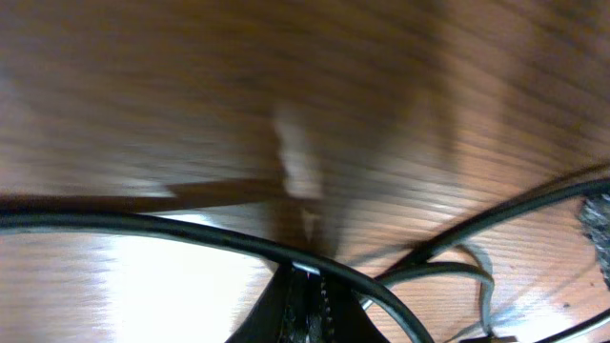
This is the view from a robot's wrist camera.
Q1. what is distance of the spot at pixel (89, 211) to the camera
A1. 63 millimeters.

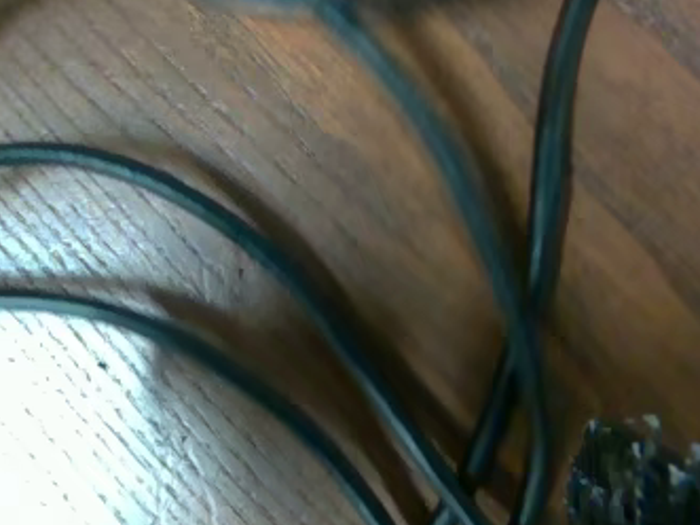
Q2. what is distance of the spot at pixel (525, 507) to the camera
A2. 133 millimeters.

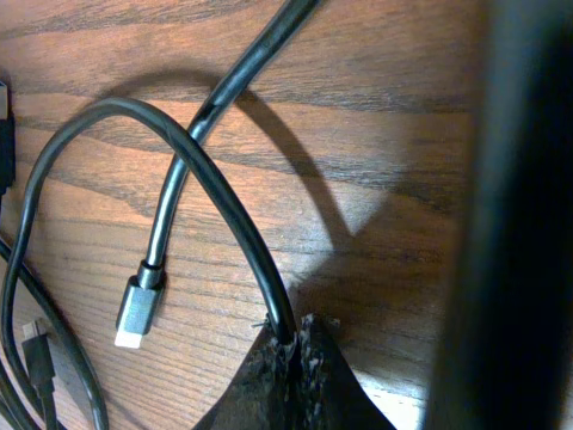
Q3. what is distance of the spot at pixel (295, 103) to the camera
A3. 80 millimeters.

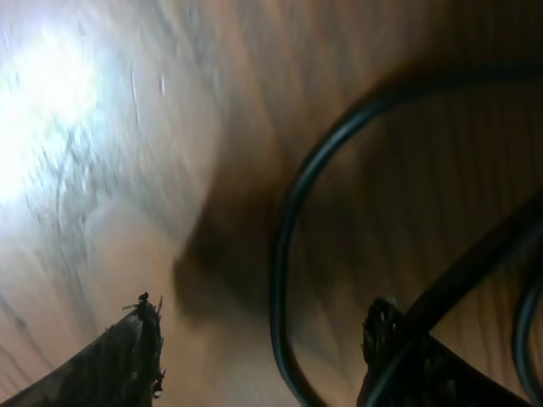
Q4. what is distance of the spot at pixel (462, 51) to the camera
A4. 81 millimeters.

